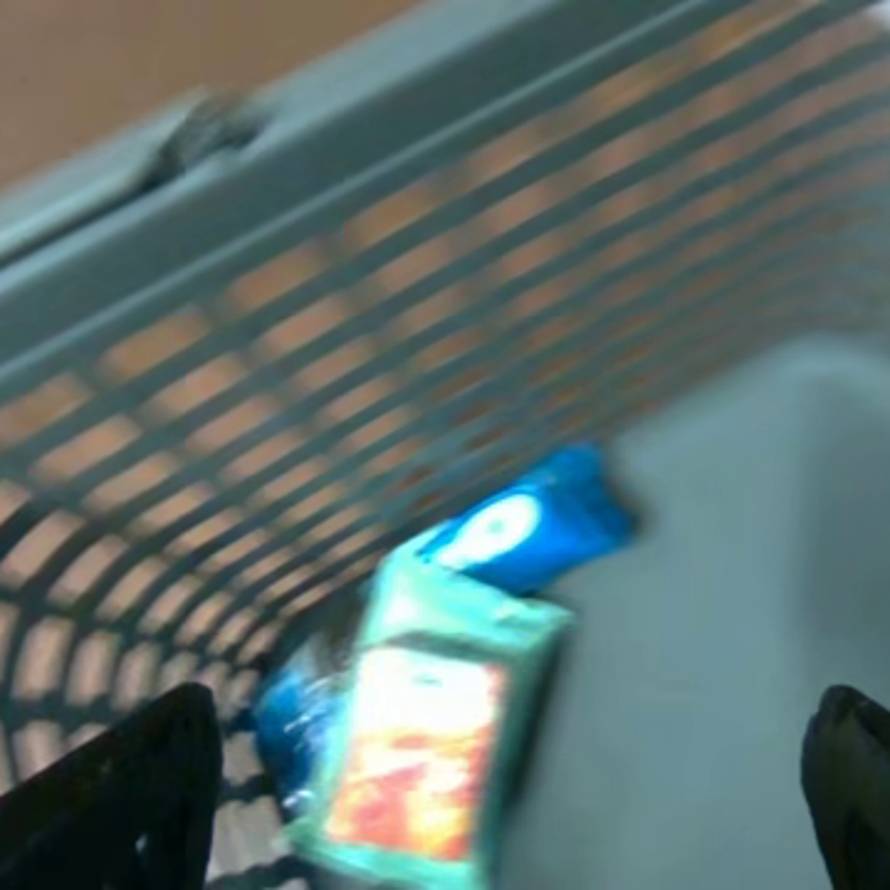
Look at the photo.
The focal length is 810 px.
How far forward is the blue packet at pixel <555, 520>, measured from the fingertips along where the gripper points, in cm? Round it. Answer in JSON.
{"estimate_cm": 23}
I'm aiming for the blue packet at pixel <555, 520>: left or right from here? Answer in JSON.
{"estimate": "right"}
